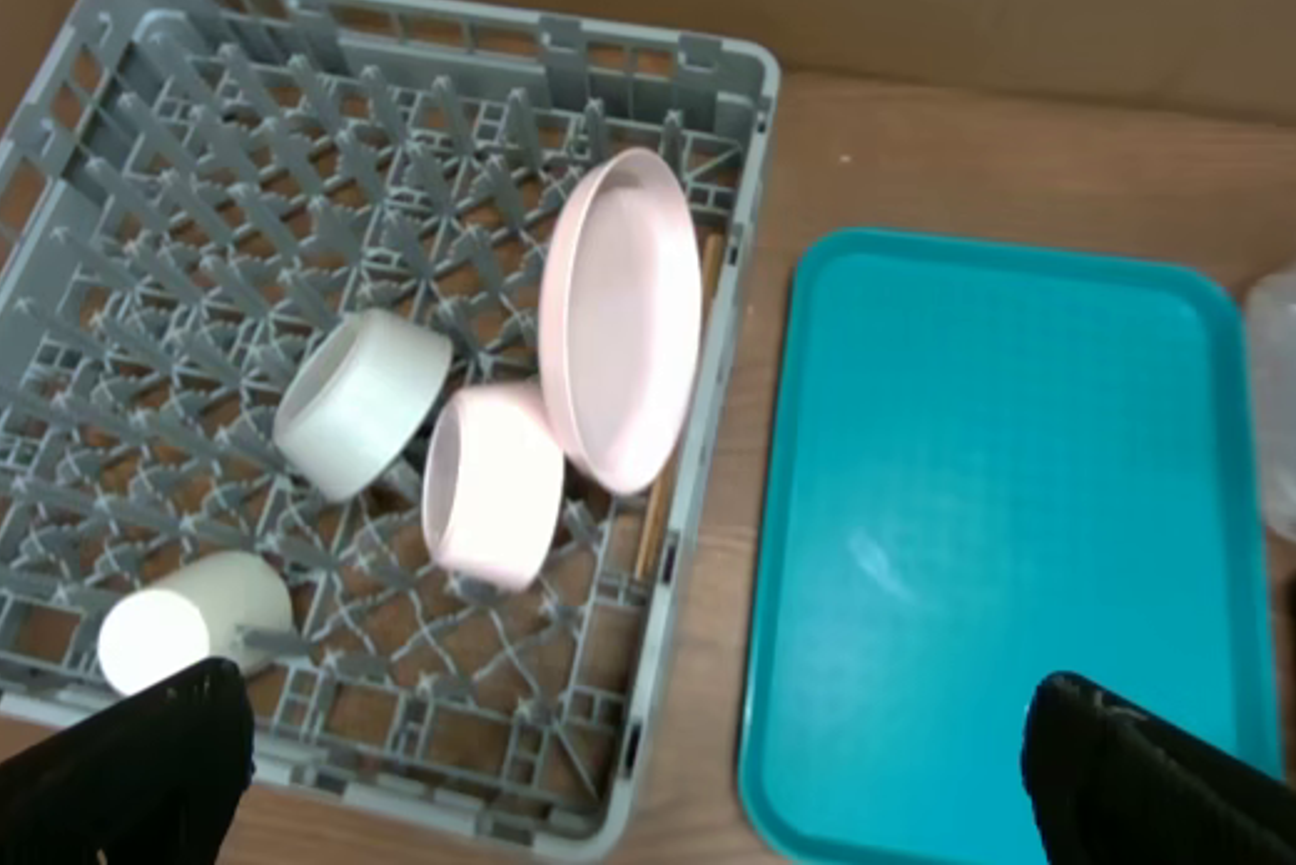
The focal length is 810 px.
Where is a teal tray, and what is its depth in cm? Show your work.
Pixel: (1013, 539)
Edge pixels: (761, 544), (1262, 552)
Size in the image = √((1262 - 761)² + (552 - 544)²) = 501 px
Real size ≈ 30.7 cm
Depth = focal length × real size / size in the image = 810 × 30.7 / 501 = 49.6 cm
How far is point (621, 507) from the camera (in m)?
0.522
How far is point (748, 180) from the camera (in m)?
0.490
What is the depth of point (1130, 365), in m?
0.549
